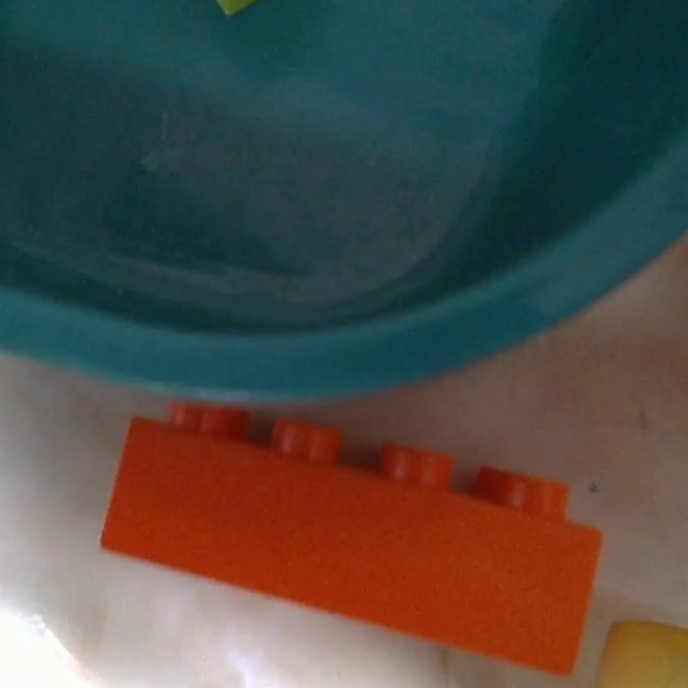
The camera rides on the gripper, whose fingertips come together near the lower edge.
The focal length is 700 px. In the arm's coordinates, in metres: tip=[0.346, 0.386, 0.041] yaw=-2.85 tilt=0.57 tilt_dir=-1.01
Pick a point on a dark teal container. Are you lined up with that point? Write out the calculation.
Dark teal container: pixel (220, 345)
Where the gripper would land: (286, 611)
Error right in the image ≈ 0.003 m
Error up in the image ≈ 0.037 m
Image right, in the arm's axes = (cos(yaw), sin(yaw)) = (cos(-2.85), sin(-2.85)) = (-0.958, -0.287)
Image up, in the arm's axes = (-sin(yaw), cos(yaw)) = (0.287, -0.958)
Move = error right * image right + error up * image up = 0.003 * (-0.958, -0.287) + 0.037 * (0.287, -0.958) = (0.008, -0.036) m
Goal = tip + move = (0.346, 0.386) + (0.008, -0.036) = (0.354, 0.350) m
Length of the move = sqrt(0.008^2 + (-0.036)^2) = 0.037 m
Lined up (within 0.02 m)? 0.037 >= 0.02, so no
